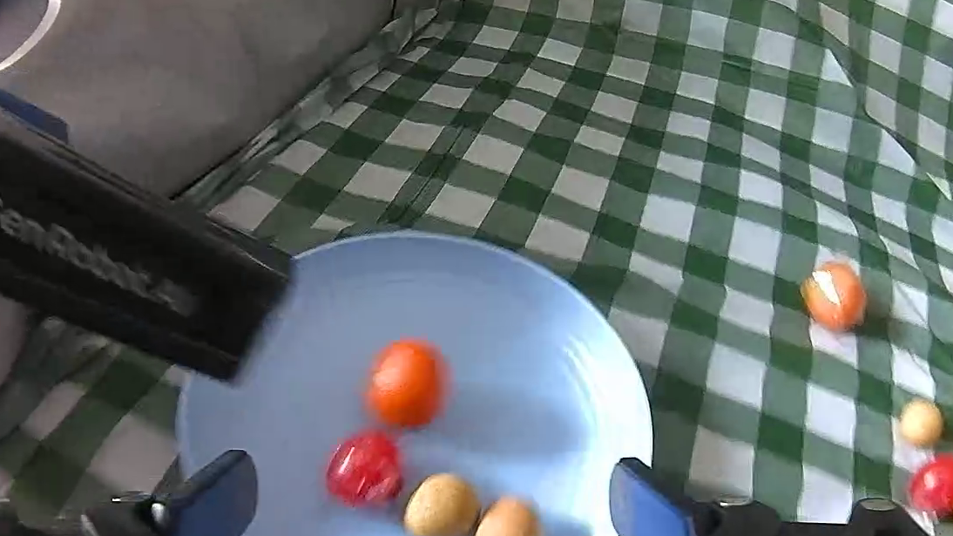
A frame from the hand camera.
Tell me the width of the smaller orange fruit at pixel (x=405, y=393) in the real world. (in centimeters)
3 centimeters
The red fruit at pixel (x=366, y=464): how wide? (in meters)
0.03 meters
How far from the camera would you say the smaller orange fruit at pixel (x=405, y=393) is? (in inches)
10 inches
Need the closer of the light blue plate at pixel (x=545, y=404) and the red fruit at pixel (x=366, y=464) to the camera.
the red fruit
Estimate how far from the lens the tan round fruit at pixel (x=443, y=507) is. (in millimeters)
228 millimeters
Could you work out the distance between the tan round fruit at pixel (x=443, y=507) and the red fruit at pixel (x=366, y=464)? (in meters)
0.03 meters
